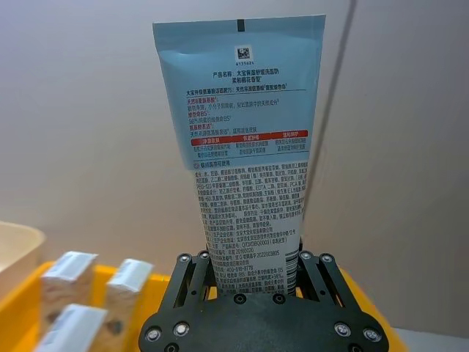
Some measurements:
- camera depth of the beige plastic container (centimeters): 44.2
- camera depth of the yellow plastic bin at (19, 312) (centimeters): 32.4
